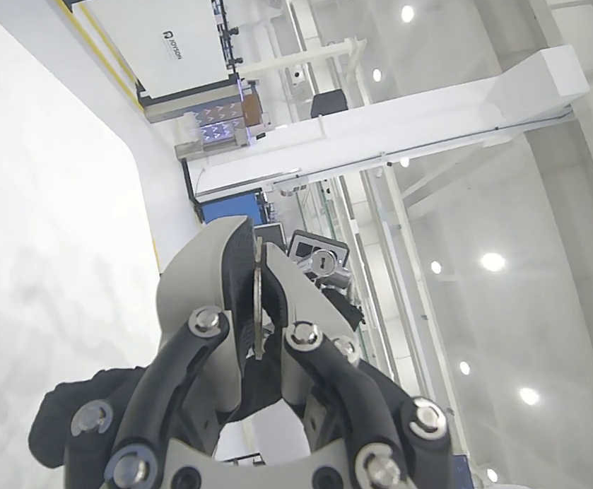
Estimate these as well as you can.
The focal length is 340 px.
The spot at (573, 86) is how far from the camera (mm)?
Depth: 3428 mm.
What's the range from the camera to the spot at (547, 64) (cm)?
Roughly 343.1 cm.
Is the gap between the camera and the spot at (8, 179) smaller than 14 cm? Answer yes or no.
No.
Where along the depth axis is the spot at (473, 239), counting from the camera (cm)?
Approximately 506.2 cm.
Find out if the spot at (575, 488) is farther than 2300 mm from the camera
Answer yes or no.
Yes.
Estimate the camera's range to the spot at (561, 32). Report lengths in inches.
Roughly 137.1 in from the viewpoint.
